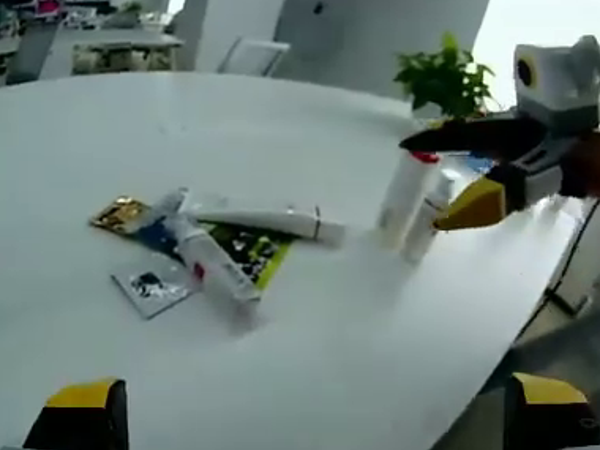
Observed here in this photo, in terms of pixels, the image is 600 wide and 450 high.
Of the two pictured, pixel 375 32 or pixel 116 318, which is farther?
pixel 375 32

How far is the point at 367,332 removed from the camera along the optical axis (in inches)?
11.30

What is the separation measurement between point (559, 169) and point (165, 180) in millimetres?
427

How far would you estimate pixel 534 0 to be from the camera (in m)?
1.55

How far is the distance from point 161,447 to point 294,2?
3837 millimetres

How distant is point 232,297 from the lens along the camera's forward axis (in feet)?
0.82

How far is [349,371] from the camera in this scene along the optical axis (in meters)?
0.25

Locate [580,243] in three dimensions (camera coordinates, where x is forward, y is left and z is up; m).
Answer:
(1.648, -1.866, -0.102)

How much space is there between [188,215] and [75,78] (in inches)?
32.77

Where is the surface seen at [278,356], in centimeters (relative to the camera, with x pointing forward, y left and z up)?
(24.4, 1.7, -10.1)

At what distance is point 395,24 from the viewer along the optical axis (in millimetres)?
2415

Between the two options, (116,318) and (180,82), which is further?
(180,82)

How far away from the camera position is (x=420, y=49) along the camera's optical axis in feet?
7.67

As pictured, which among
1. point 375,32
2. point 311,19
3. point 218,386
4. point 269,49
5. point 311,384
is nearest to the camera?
point 218,386

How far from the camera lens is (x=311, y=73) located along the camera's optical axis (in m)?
3.15

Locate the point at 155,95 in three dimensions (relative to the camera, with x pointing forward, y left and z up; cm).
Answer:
(73.2, 35.8, 32.4)

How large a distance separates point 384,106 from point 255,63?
597mm

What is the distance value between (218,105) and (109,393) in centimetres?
76.9

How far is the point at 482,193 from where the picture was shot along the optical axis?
17.7 centimetres

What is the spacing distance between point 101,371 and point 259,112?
70.1cm

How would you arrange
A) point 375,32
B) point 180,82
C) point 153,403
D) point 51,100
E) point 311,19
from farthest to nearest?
1. point 311,19
2. point 375,32
3. point 180,82
4. point 51,100
5. point 153,403

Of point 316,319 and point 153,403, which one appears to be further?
point 316,319

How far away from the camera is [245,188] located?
446 mm
